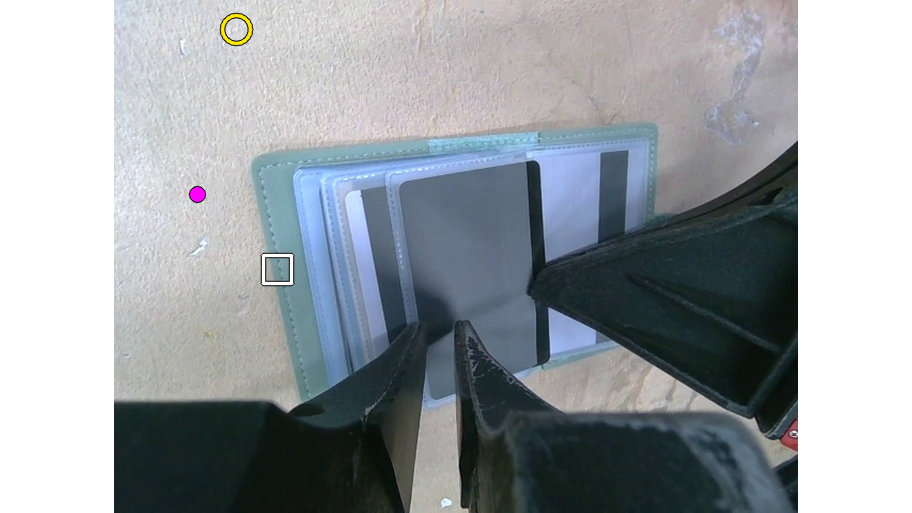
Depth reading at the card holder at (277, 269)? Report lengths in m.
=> 0.141 meters.
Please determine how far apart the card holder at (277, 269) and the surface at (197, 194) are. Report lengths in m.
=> 0.033 meters.
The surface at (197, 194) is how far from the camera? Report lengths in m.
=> 0.128 meters.
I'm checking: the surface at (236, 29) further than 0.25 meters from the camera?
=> Nope.
